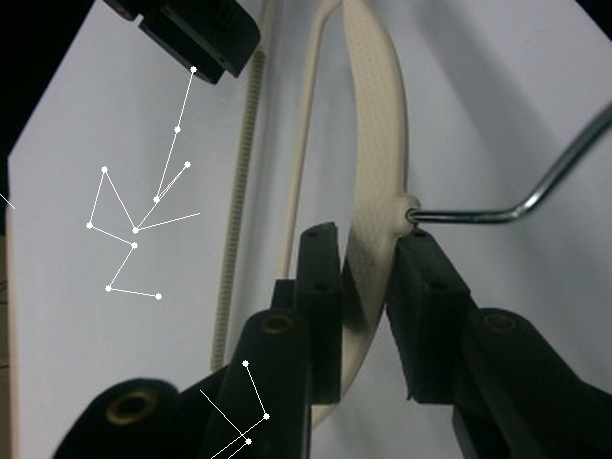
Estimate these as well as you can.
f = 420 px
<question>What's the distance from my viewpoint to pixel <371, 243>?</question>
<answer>Approximately 0.098 m</answer>
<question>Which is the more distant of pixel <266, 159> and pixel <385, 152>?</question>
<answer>Pixel <266, 159></answer>
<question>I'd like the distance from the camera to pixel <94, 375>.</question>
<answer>Approximately 0.299 m</answer>
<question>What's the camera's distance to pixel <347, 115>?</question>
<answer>Approximately 0.176 m</answer>
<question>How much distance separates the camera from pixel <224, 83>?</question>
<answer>Approximately 0.239 m</answer>
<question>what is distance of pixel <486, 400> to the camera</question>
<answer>Approximately 0.061 m</answer>
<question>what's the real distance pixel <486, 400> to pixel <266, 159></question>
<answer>Approximately 0.165 m</answer>
